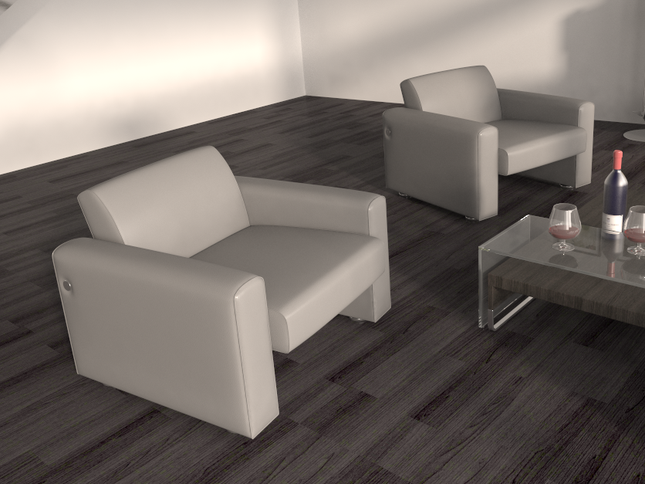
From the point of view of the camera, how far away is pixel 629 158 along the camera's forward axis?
15.2 feet

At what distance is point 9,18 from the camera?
17.4 feet

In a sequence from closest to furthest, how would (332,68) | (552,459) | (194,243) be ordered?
(552,459) → (194,243) → (332,68)

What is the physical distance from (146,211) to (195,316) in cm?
59

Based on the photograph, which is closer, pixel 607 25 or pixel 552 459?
pixel 552 459

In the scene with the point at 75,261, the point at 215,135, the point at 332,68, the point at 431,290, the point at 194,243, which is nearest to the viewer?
the point at 75,261

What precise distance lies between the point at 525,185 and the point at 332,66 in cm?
377

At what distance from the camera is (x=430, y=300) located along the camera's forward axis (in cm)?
294

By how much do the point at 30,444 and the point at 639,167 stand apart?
388 centimetres

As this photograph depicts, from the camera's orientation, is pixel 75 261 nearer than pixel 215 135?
Yes

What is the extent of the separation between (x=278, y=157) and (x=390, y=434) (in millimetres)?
3477

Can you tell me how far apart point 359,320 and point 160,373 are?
0.89 m

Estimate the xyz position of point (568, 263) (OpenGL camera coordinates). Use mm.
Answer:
(848, -74, -2366)

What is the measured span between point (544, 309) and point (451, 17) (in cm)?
424

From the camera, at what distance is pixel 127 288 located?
7.16ft

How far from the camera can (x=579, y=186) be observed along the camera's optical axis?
4067 mm

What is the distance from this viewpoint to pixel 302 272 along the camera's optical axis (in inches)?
90.4

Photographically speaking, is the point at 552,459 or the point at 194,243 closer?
the point at 552,459

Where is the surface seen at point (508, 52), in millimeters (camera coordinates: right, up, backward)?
(1667, 1695, -6032)

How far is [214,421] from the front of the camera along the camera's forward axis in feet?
7.19

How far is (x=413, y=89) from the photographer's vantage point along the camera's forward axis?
4.06m

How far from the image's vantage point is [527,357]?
8.15ft

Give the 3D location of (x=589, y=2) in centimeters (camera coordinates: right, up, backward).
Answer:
(216, 194, -542)
